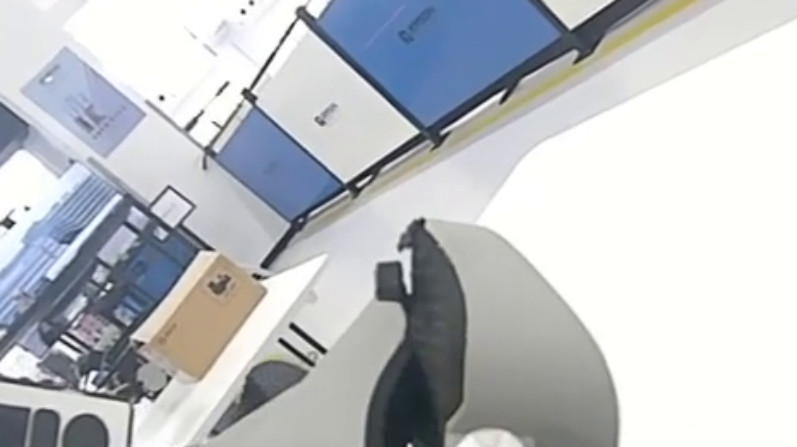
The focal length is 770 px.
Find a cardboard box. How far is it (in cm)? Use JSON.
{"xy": [213, 297], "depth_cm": 170.3}
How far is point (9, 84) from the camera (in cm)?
350.8
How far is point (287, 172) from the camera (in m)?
4.424
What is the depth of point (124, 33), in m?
5.228
